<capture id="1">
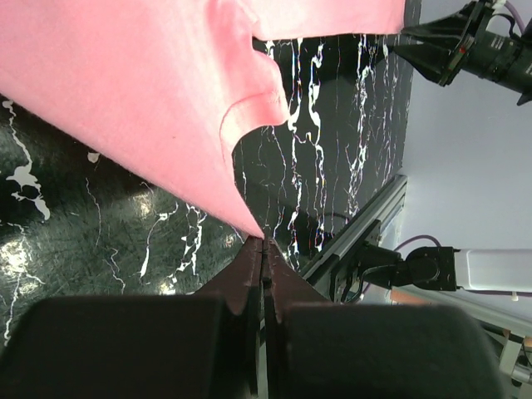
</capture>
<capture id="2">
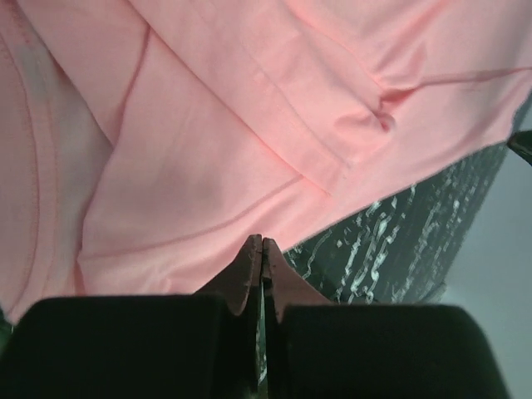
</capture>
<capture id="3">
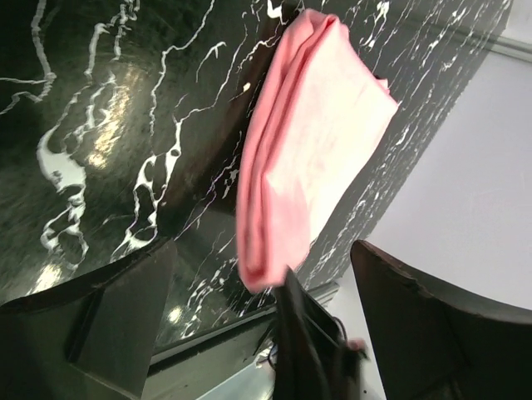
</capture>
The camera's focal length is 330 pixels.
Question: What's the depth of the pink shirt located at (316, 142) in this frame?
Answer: 28.6 centimetres

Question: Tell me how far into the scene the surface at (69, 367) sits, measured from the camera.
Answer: 7.1 centimetres

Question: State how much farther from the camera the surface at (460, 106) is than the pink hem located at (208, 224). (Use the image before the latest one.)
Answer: 17.6 centimetres

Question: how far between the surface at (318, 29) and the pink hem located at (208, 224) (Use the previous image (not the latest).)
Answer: 11.6 centimetres

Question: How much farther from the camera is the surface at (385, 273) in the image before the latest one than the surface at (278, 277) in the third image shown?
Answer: 17.2 centimetres

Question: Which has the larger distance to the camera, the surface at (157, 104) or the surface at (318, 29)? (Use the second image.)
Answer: the surface at (318, 29)

